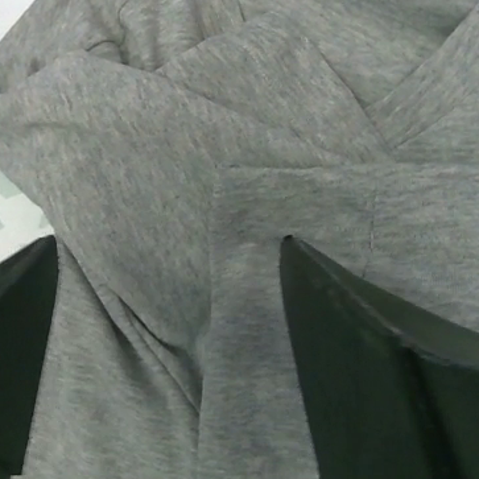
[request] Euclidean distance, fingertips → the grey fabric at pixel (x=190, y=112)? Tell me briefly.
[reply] Right now, the grey fabric at pixel (x=190, y=112) is 6 centimetres from the gripper tips.
